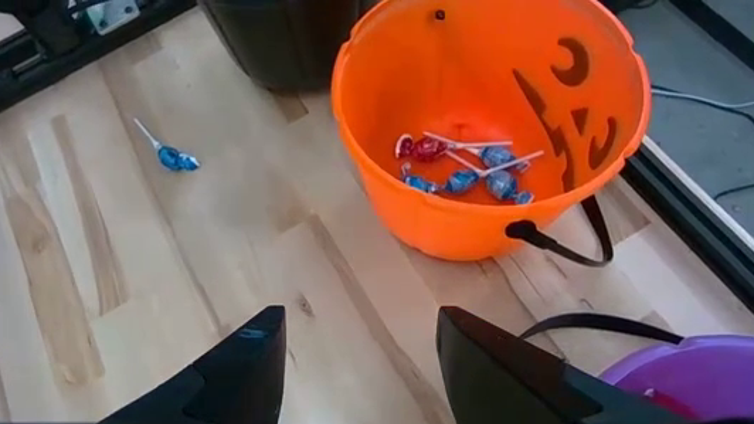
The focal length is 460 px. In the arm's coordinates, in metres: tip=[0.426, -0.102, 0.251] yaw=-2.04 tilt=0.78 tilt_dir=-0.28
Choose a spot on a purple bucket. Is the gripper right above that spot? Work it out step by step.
Purple bucket: pixel (715, 376)
Where the gripper would land: (406, 412)
Gap right in the picture ≈ 0.160 m
Gap up in the picture ≈ 0.008 m
Picture right, in the arm's axes = (cos(yaw), sin(yaw)) = (cos(-2.04), sin(-2.04)) = (-0.452, -0.892)
Picture up, in the arm's axes = (-sin(yaw), cos(yaw)) = (0.892, -0.452)
Move = gap right × picture right + gap up × picture up = 0.160 × (-0.452, -0.892) + 0.008 × (0.892, -0.452) = (-0.065, -0.146) m
Goal = tip + move = (0.426, -0.102) + (-0.065, -0.146) = (0.361, -0.248) m
Distance to move = √((-0.065)² + (-0.146)²) = 0.160 m
Lined up (within 0.02 m)? 0.160 ≥ 0.02, so no
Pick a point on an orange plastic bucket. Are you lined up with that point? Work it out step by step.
Orange plastic bucket: pixel (522, 71)
Where the gripper would land: (406, 412)
Gap right in the picture ≈ 0.103 m
Gap up in the picture ≈ 0.236 m
Picture right, in the arm's axes = (cos(yaw), sin(yaw)) = (cos(-2.04), sin(-2.04)) = (-0.452, -0.892)
Picture up, in the arm's axes = (-sin(yaw), cos(yaw)) = (0.892, -0.452)
Move = gap right × picture right + gap up × picture up = 0.103 × (-0.452, -0.892) + 0.236 × (0.892, -0.452) = (0.164, -0.199) m
Goal = tip + move = (0.426, -0.102) + (0.164, -0.199) = (0.590, -0.301) m
Distance to move = √(0.164² + (-0.199)²) = 0.258 m
Lined up (within 0.02 m)? 0.258 ≥ 0.02, so no
